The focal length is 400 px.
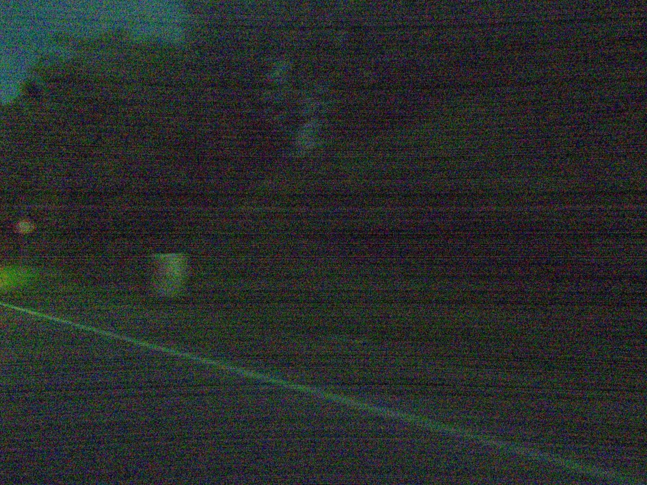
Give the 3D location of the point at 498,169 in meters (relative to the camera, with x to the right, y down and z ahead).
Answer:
(2.94, -1.18, 6.63)

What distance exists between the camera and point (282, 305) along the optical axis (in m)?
8.77

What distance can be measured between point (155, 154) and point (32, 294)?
25.6ft

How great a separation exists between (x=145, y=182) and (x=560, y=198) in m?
13.2

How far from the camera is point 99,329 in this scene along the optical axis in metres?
8.15

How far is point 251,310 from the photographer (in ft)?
30.2

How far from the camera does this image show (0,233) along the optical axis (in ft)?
121

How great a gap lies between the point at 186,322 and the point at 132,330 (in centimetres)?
119

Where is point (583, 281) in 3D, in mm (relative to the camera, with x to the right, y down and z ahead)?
(4468, 650, 6707)

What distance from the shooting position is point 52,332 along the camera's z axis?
793 centimetres

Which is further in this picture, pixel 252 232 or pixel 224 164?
pixel 224 164

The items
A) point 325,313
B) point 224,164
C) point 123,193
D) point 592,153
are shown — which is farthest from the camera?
point 224,164

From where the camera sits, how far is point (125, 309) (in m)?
11.2

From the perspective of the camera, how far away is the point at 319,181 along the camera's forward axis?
1213 cm

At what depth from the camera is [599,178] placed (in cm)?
557

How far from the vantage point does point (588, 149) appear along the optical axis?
5.96 metres

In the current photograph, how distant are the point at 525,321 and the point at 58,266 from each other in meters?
25.7

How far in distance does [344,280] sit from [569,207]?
4.53 meters

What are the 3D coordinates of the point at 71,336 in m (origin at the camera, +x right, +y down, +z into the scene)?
(-4.63, 1.68, 7.39)

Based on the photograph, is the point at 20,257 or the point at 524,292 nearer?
the point at 524,292

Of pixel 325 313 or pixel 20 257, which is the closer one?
pixel 325 313

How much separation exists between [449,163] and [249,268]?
24.2ft

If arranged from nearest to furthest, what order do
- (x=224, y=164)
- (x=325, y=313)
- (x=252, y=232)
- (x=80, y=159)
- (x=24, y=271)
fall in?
(x=325, y=313) → (x=252, y=232) → (x=80, y=159) → (x=224, y=164) → (x=24, y=271)
